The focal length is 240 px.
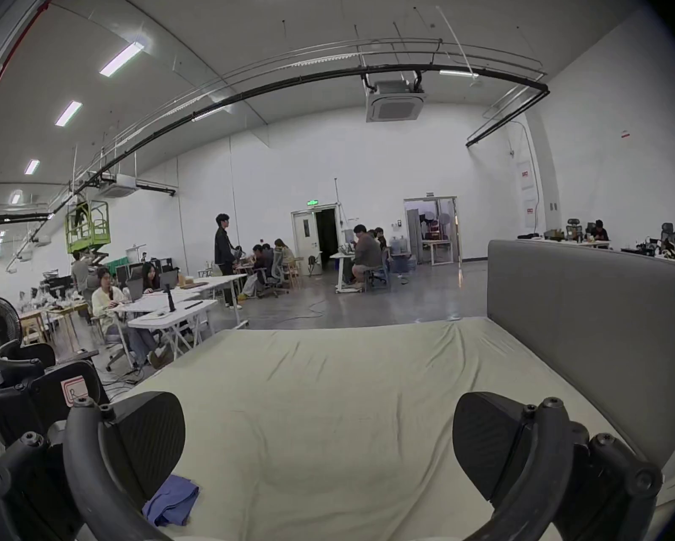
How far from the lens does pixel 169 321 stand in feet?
3.937

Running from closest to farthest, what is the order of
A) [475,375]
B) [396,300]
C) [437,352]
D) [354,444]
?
[354,444] < [475,375] < [437,352] < [396,300]

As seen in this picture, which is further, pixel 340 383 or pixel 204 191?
pixel 204 191

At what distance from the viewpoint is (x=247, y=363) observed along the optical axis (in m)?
1.164

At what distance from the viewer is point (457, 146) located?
6507 mm

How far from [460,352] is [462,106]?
28.377 ft

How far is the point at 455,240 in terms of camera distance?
698.9cm

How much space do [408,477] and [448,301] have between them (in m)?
3.508

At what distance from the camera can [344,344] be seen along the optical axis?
1338 millimetres

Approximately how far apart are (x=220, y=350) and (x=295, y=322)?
6.664ft

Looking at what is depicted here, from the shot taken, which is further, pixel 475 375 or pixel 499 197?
pixel 499 197

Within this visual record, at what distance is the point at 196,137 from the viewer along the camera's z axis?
6.491 meters

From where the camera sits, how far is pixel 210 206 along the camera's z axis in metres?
7.509

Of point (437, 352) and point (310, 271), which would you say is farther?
point (310, 271)

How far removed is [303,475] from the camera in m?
0.487

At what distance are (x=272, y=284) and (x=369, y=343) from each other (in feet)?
13.603

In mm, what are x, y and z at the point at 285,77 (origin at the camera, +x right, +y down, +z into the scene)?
(-1131, -4594, 4433)

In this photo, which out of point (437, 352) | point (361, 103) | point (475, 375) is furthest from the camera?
point (361, 103)

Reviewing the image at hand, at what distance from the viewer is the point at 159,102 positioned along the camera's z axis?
372.6 centimetres

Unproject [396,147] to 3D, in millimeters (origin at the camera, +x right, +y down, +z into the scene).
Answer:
(1893, -3789, 6750)

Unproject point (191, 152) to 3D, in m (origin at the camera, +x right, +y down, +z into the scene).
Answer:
(-5.393, -4.523, 7.257)

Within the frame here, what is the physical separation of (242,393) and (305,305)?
3354 millimetres

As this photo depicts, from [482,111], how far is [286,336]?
9166mm
